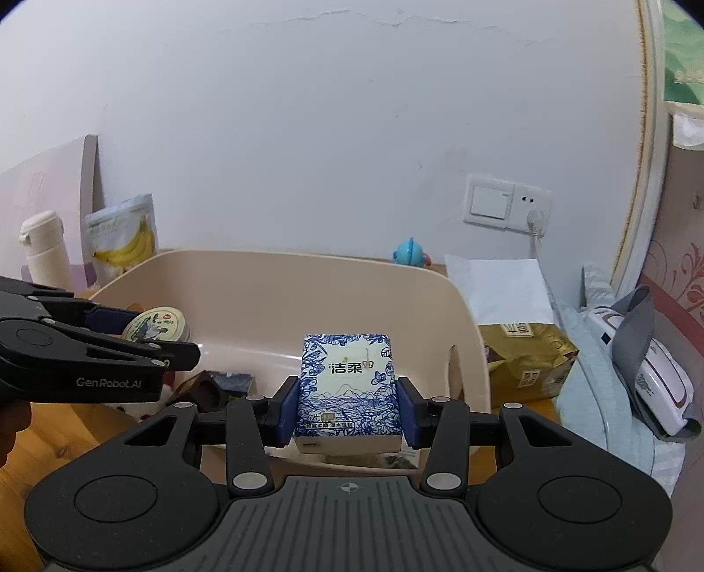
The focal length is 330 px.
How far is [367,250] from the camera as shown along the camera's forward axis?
608mm

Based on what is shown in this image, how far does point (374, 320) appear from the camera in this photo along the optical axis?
31.0cm

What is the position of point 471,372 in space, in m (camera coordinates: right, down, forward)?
(0.074, 0.038, 0.187)

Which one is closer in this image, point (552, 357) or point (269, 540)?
point (269, 540)

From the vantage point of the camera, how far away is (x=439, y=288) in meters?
0.270

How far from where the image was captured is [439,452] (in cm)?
6.8

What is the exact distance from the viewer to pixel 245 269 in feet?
1.015

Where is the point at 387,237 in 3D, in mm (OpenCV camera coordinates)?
(71, -133, 591)

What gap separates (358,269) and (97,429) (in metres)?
0.247

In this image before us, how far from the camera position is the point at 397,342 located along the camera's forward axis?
0.313 m

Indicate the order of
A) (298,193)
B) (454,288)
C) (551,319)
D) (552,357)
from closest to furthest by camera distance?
(454,288) → (552,357) → (551,319) → (298,193)

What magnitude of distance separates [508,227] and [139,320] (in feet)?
1.938

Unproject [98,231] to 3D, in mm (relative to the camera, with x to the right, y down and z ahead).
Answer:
(-371, -116, 372)

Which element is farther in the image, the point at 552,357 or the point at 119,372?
the point at 552,357

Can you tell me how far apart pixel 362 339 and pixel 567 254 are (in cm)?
62.2

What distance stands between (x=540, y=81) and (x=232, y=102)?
0.554m

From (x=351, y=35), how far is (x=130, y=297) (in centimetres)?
51.2

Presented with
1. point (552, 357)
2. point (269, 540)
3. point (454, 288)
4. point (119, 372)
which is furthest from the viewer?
point (552, 357)

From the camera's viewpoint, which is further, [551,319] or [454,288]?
[551,319]

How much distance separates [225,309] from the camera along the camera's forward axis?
1.092ft

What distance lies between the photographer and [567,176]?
0.486 m

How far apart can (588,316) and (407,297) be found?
1.138 feet

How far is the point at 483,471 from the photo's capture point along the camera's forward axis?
0.705 ft
